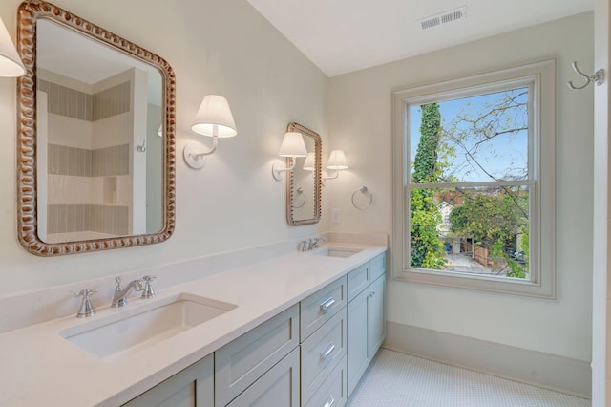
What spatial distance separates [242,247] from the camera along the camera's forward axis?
1.73 meters

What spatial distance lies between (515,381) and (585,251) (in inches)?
40.8

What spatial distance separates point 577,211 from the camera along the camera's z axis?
1.87 metres

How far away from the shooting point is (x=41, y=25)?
94 centimetres

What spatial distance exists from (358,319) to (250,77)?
5.59ft

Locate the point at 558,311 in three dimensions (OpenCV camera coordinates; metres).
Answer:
(1.72, 0.73, 1.95)

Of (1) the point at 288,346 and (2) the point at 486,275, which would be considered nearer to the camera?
(1) the point at 288,346

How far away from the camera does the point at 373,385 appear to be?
2.01 m

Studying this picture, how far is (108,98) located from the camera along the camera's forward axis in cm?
110

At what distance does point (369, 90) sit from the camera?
2.60 meters

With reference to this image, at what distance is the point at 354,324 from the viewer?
1.82 metres

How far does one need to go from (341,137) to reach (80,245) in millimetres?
2205

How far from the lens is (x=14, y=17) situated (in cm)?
89

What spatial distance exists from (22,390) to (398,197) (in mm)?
2376

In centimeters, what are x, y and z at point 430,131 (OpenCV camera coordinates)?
(106, -61, 244)

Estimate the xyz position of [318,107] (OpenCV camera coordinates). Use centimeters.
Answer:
(12, -87, 262)

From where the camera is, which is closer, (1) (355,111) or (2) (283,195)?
(2) (283,195)

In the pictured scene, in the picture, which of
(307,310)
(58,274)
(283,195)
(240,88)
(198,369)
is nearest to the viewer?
(198,369)

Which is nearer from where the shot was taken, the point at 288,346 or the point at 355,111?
the point at 288,346

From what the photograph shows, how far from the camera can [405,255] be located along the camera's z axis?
8.07 feet

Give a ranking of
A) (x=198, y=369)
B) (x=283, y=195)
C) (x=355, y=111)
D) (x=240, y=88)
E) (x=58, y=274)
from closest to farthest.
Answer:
(x=198, y=369) → (x=58, y=274) → (x=240, y=88) → (x=283, y=195) → (x=355, y=111)

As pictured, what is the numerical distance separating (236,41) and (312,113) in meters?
0.96

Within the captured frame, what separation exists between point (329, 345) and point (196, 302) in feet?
2.40
